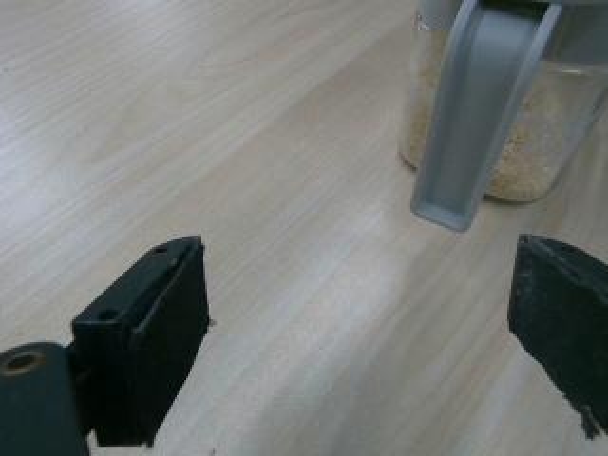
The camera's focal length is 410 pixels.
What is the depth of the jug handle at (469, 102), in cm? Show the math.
True size ≈ 2.2 cm
Edge pixels: (438, 89), (513, 121)
Size in the image = sqrt((513 - 438)^2 + (121 - 89)^2) = 82 px
Depth = focal length * true size / size in the image = 410 * 2.2 / 82 = 11.0 cm
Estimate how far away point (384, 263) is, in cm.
16.4
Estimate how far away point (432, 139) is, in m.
0.127
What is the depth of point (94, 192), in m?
0.190
